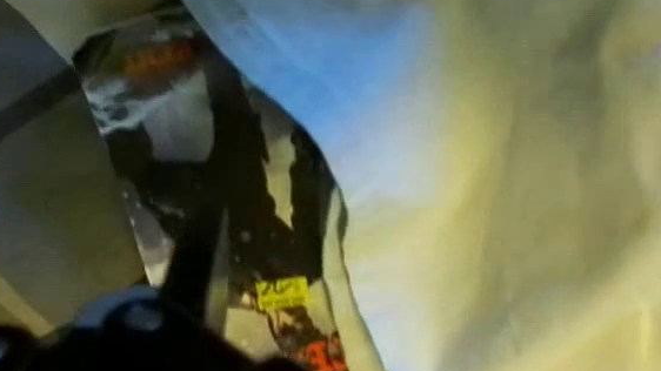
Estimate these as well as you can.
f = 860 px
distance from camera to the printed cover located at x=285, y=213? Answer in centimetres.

Roughly 30.9 cm from the viewpoint.

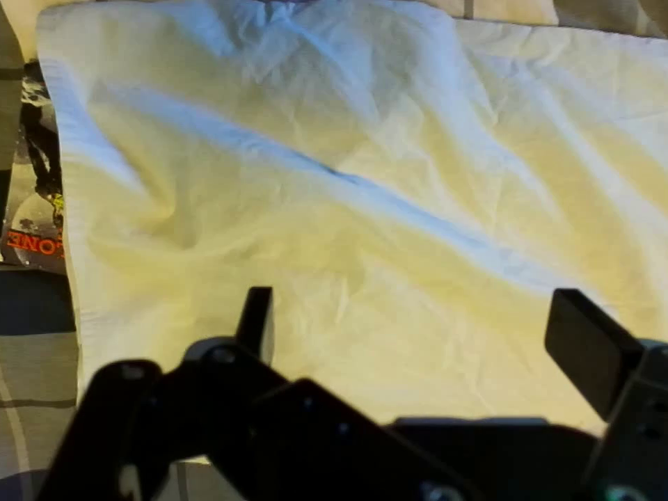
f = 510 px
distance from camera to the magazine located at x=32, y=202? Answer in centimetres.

Roughly 42.4 cm from the viewpoint.

